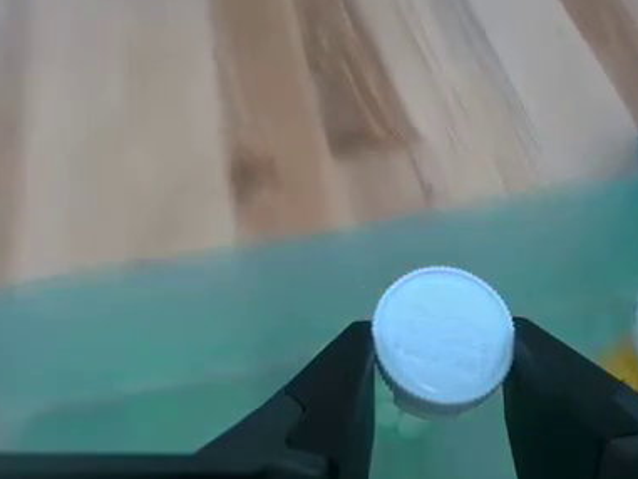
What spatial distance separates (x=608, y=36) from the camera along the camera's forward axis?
26.9cm

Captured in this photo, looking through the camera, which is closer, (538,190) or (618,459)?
(618,459)

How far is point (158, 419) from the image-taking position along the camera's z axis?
0.634 feet

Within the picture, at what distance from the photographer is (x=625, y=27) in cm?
27.0

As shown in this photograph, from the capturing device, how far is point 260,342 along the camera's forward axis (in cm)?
20.4

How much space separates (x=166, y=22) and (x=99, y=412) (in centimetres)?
21.2

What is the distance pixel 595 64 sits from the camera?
260mm

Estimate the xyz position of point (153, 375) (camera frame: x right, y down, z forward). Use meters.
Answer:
(-0.059, 0.049, 0.202)

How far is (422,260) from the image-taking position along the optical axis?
0.213 m

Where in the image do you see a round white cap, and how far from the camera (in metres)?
(444, 339), 0.100 metres

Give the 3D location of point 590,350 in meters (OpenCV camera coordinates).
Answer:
(0.097, 0.040, 0.186)

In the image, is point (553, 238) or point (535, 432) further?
point (553, 238)

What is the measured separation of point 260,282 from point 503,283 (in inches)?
3.72

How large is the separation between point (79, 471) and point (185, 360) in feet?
0.564

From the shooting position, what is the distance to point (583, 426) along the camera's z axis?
62 millimetres

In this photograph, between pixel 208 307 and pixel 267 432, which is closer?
pixel 267 432

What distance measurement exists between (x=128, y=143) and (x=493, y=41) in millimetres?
189

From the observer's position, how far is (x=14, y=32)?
12.47 inches
